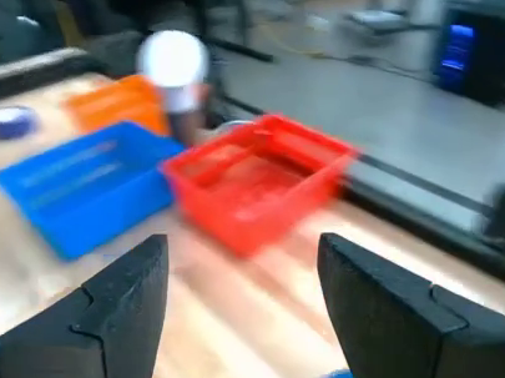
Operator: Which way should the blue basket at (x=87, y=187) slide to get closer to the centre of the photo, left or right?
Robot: right
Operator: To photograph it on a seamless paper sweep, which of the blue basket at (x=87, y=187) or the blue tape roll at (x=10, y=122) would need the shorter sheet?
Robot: the blue tape roll
